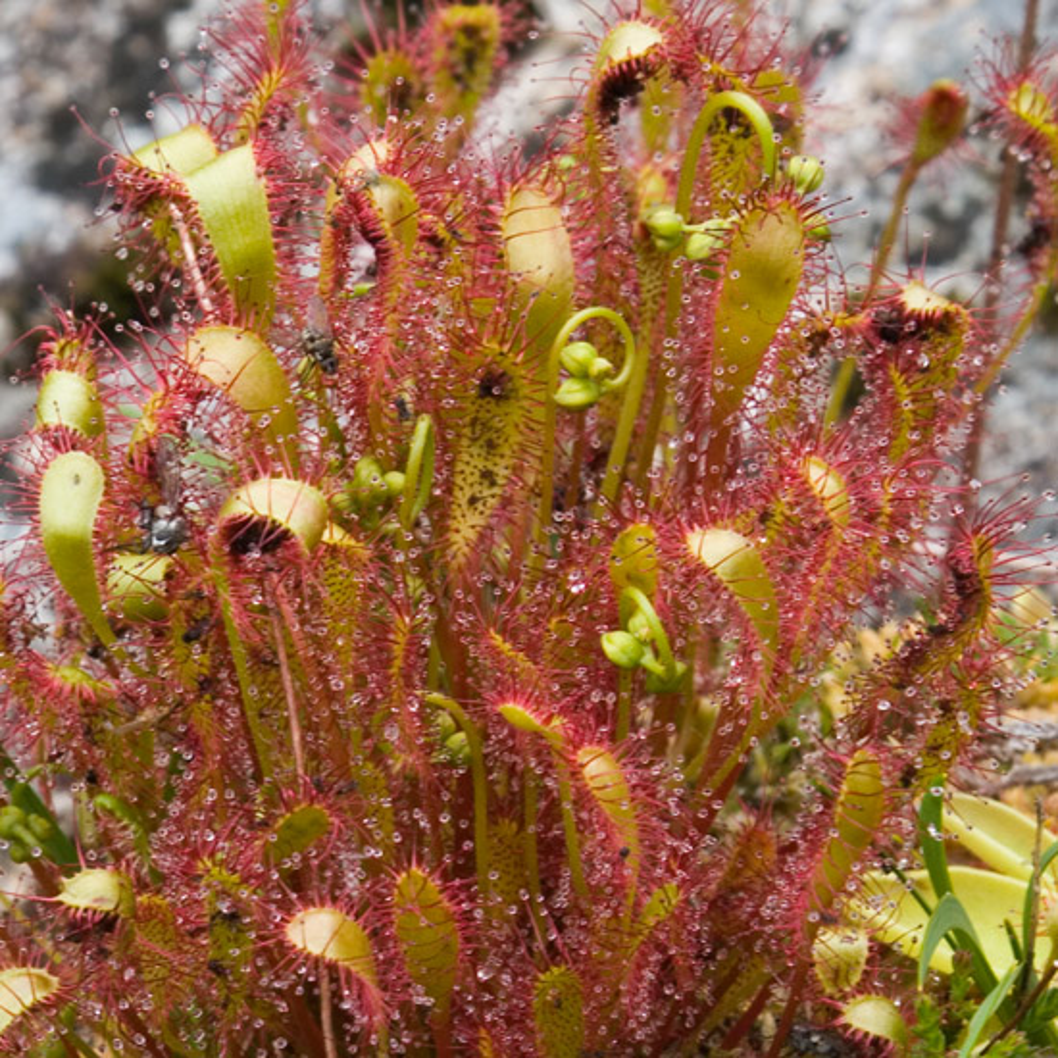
Q: what is distance between the fly seen at <168, 510> and the sundew leaf seen at <755, 297>
A: Roughly 45 mm.
Q: Let me know the depth of the sundew leaf seen at <755, 297>.
A: Roughly 144 mm.
Q: i need the depth for the fly seen at <168, 510>
A: Roughly 137 mm.
Q: Checking: how far is the green stem seen at <553, 410> from my camera right now?
A: Roughly 148 mm.
